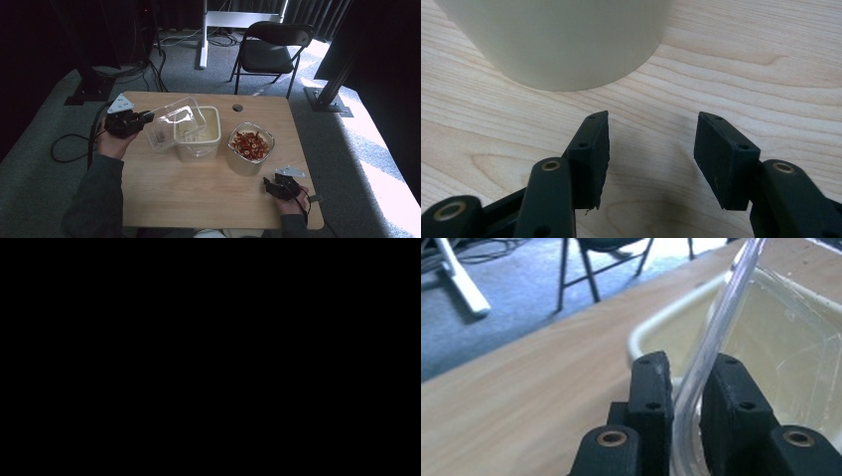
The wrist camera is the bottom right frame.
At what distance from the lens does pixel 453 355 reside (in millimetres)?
1377

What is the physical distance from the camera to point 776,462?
6.6 centimetres

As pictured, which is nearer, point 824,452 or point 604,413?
point 824,452

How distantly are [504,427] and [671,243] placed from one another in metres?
1.65

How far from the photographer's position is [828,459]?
63mm

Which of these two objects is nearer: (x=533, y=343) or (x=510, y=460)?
(x=510, y=460)

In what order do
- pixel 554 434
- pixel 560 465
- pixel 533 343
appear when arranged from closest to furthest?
1. pixel 560 465
2. pixel 554 434
3. pixel 533 343

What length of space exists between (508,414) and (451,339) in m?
1.20

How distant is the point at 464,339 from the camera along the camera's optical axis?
1442 millimetres

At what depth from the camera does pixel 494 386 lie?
0.44 meters

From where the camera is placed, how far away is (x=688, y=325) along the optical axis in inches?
12.04

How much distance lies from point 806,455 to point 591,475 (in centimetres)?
4.0

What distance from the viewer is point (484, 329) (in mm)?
1477

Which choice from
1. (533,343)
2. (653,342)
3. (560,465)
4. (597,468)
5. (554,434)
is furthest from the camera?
(533,343)

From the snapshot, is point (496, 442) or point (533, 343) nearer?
point (496, 442)

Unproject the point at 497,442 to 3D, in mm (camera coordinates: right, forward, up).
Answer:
(-141, 380, -90)

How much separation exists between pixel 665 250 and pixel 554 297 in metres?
0.62

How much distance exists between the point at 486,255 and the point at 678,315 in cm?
184.7

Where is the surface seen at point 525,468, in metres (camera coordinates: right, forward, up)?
(-0.105, 0.355, -0.111)

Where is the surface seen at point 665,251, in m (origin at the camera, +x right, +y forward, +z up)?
(0.172, 1.803, 0.526)

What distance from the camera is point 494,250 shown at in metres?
1.92

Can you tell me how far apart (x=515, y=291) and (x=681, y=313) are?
1.49 meters

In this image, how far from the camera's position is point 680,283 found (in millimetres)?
568
